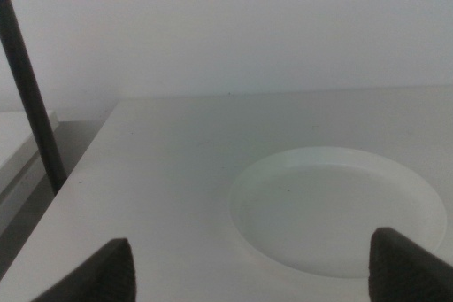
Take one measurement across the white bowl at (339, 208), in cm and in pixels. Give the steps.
Real size: about 18.8 cm
Edges: (231, 212), (446, 212)
Size in pixels = 446 - 231 = 215 px
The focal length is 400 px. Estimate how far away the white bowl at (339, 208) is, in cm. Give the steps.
Distance = focal length * real size / size in pixels = 400 * 18.8 / 215 = 35.0 cm
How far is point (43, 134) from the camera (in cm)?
40.9
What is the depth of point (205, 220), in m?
0.375
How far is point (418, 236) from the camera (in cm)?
33.7
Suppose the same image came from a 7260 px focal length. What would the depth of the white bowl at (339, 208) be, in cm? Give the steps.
Distance = focal length * real size / size in pixels = 7260 * 18.8 / 215 = 634.8 cm
